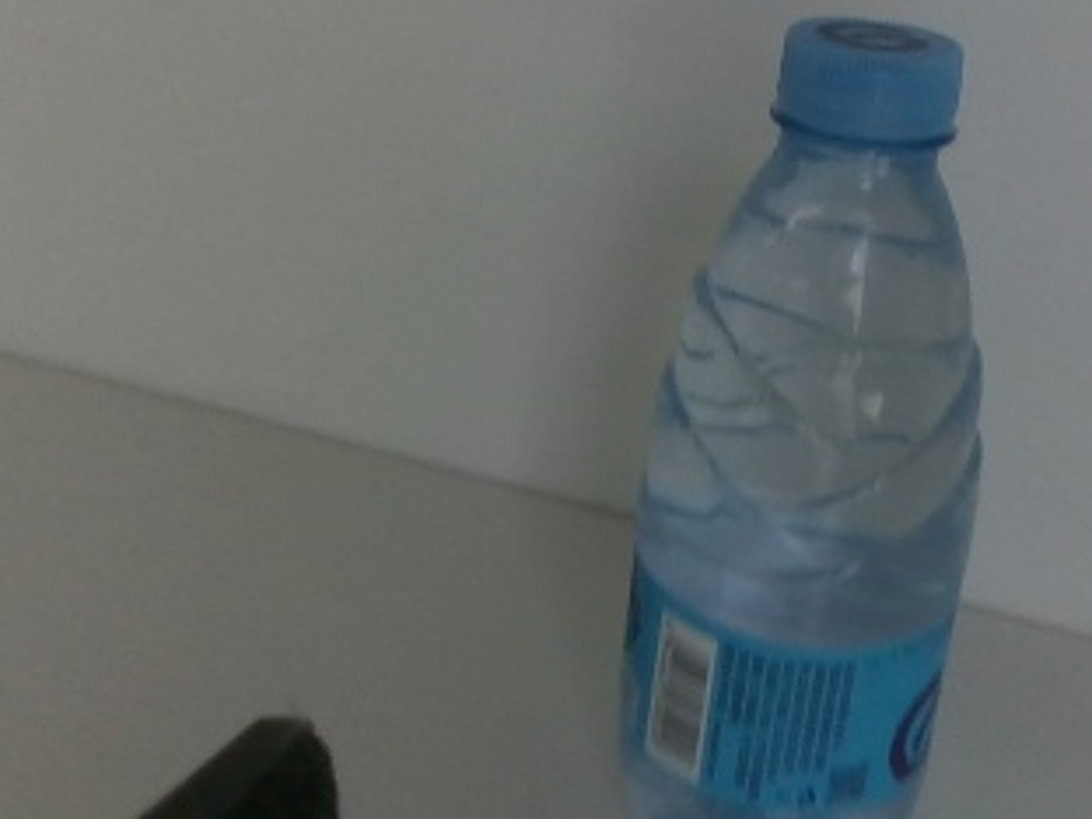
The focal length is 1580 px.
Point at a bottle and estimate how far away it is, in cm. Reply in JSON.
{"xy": [806, 474], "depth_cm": 29.2}
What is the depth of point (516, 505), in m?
0.47
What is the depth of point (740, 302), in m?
0.29
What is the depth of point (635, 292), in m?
0.43
